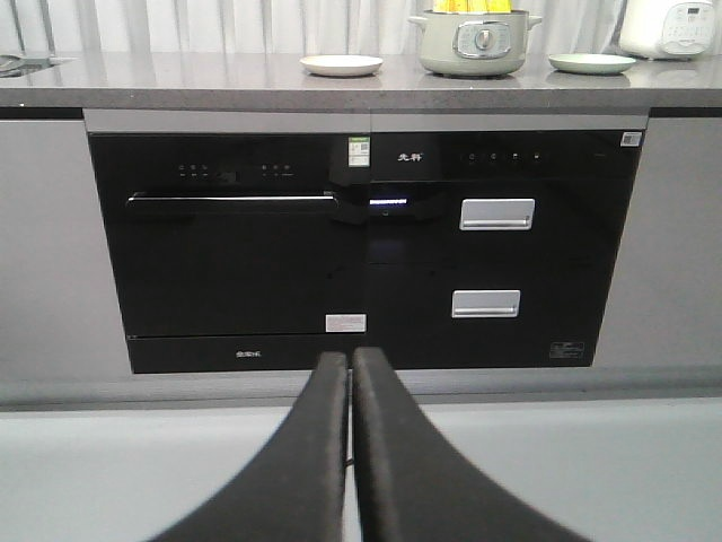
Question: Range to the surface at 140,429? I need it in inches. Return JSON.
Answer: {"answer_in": 54.5}

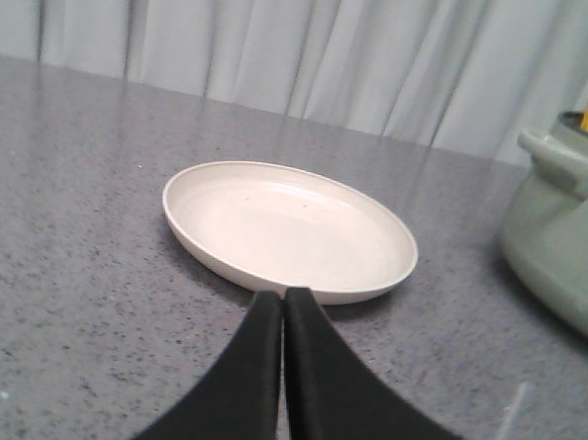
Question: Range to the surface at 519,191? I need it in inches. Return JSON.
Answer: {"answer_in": 16.5}

